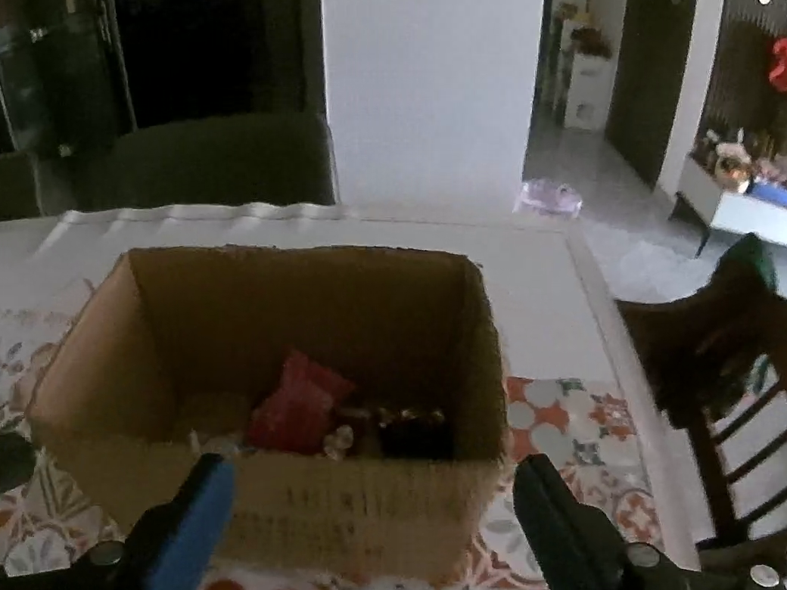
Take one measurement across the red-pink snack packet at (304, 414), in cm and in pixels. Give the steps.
True size ~ 5.2 cm
Edge pixels: (269, 395), (331, 429)
Size in the image = sqrt((331 - 269)**2 + (429 - 395)**2) = 71 px
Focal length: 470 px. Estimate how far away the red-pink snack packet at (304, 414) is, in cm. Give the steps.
Depth = focal length * true size / size in the image = 470 * 5.2 / 71 = 34.4 cm
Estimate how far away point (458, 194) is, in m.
1.426
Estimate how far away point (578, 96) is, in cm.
286.7
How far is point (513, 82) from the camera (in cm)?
115.2
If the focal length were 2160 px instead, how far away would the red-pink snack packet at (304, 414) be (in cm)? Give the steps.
Depth = focal length * true size / size in the image = 2160 * 5.2 / 71 = 158.2 cm
